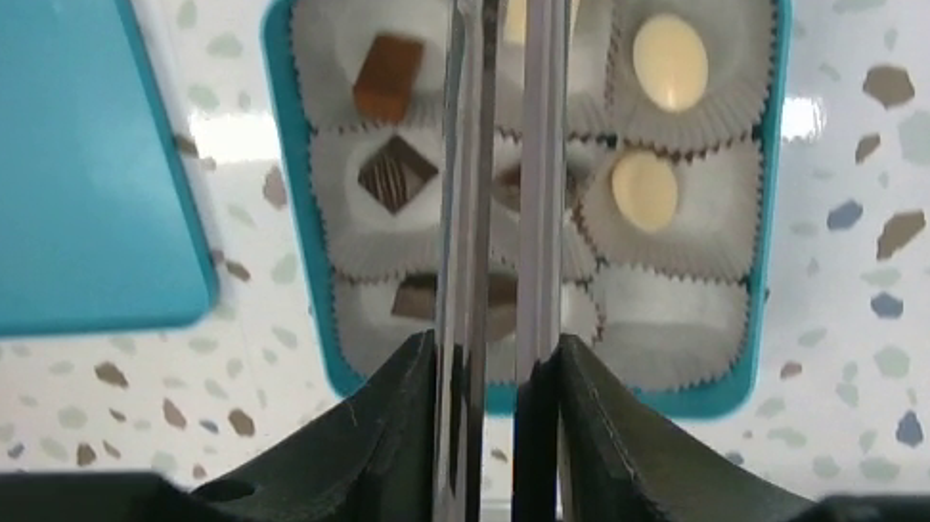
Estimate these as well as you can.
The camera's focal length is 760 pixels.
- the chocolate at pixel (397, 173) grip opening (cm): 2.7
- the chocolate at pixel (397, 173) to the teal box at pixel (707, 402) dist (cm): 16.8
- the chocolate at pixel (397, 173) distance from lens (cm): 32.7
